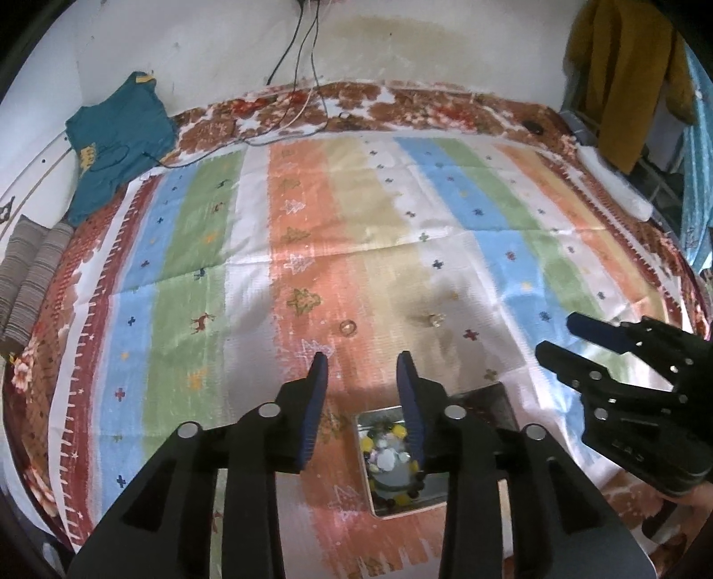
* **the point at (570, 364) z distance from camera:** 12 cm
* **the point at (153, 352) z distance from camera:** 27 cm
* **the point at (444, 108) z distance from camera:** 75 cm
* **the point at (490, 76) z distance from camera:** 76 cm
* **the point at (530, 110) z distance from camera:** 79 cm
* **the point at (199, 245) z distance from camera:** 38 cm
